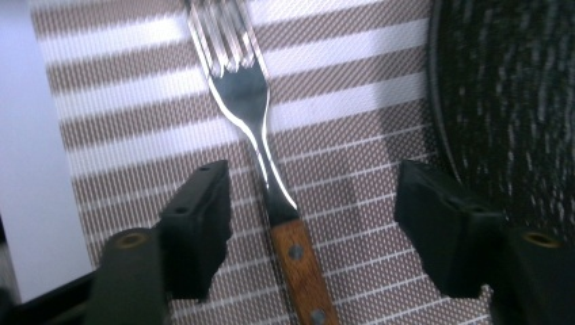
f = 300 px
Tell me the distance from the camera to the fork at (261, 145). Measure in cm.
12.2 cm
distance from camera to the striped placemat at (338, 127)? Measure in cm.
12.5 cm
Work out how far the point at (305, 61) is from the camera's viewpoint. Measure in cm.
12.4 cm
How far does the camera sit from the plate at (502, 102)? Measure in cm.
11.9 cm
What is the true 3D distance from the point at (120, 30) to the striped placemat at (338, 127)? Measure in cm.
9.7 cm
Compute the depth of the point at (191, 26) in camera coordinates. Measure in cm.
11.9 cm
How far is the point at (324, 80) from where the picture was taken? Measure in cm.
12.5 cm
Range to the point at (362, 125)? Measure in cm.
12.6 cm
